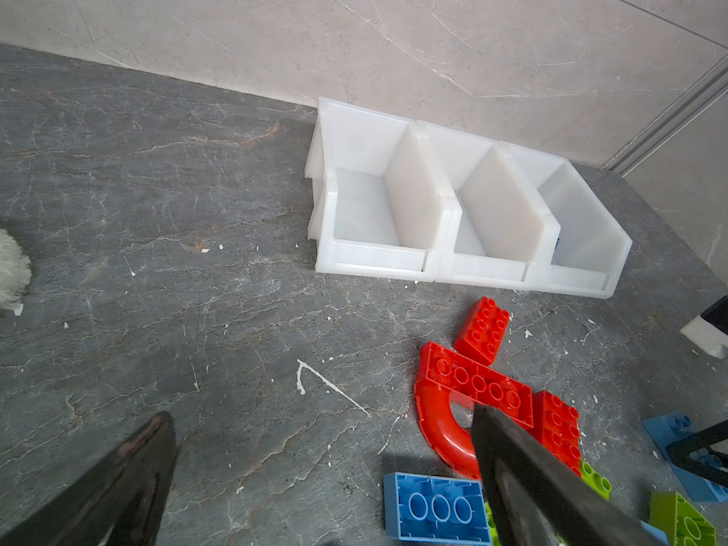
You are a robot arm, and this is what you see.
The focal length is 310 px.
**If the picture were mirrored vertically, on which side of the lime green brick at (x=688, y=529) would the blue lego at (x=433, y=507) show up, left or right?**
Left.

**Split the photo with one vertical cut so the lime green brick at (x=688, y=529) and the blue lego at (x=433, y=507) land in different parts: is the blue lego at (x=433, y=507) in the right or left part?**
Left.

